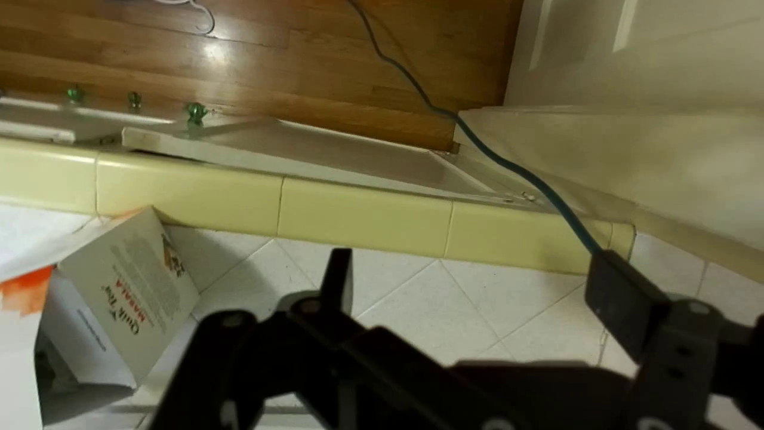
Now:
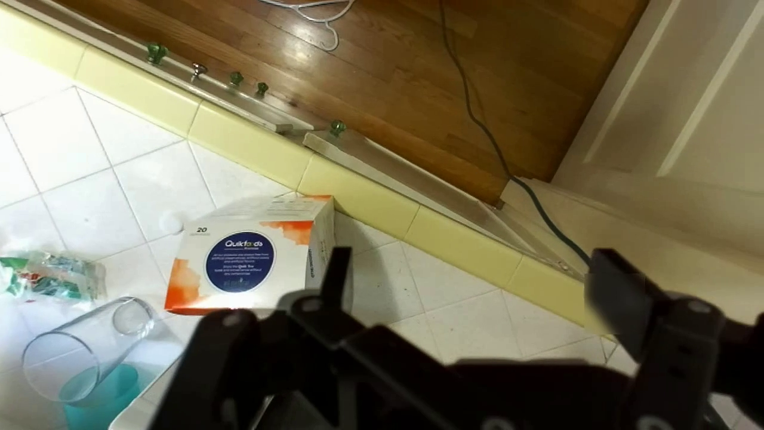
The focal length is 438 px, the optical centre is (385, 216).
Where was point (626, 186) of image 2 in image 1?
[582, 78]
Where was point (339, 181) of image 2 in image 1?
[151, 182]
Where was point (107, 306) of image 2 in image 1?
out of view
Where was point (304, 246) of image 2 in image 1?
[34, 315]
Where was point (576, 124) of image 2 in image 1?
[512, 31]
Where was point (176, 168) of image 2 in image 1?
out of view
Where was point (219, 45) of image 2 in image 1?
[80, 66]
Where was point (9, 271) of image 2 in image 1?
out of view
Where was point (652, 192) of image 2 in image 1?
[613, 73]
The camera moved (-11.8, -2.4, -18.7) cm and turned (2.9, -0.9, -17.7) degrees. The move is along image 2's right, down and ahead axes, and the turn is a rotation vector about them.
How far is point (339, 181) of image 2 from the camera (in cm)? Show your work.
Match in image 1: (151, 182)
Lens distortion: small
Corrected for the turn = (151, 182) rotated by (-2.9, 0.9, 17.7) degrees = (179, 137)
Disparity in x = 179 − 339 = -160 px
Pixels from centre = 179 − 385 = -206 px
Depth = (focal length × move right − pixels from centre × move ahead) / disparity = (438 × (-11.8) − (-206) × (-18.7)) / (-160) = (-5168.4 − 3852.2) / (-160) = -9020.6 / (-160) = 56.4 cm
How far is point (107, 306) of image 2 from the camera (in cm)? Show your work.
Match in image 1: out of view, so can't triangulate
Depth ≈ 56.7 cm
